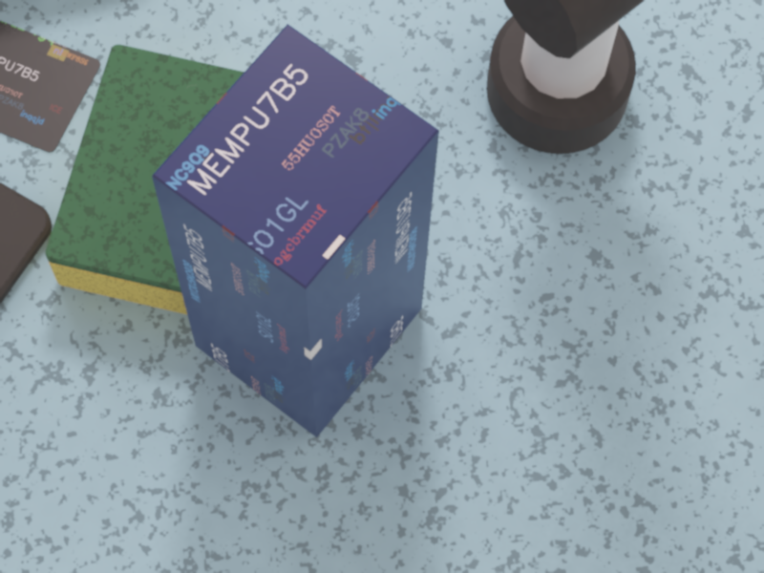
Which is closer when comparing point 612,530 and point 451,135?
point 612,530

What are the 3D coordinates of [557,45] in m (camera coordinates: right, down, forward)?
(0.075, -0.103, 0.800)

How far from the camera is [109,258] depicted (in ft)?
2.76

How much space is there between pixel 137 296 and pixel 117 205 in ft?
0.14

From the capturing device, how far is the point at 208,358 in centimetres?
86.3

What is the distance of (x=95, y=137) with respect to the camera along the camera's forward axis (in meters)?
0.86

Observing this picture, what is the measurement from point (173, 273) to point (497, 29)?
0.693 ft

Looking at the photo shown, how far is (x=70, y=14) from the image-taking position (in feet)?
3.03

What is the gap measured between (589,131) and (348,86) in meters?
0.21

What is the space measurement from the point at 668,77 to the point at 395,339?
7.53 inches

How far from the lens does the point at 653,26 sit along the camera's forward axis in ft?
3.04

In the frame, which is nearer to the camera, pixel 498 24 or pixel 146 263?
pixel 146 263

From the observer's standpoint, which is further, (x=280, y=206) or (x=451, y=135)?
(x=451, y=135)

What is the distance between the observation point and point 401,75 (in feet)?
3.00

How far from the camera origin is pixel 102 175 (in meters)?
0.85

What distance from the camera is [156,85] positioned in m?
0.87

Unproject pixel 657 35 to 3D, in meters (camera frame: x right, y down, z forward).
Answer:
(0.136, -0.124, 0.923)
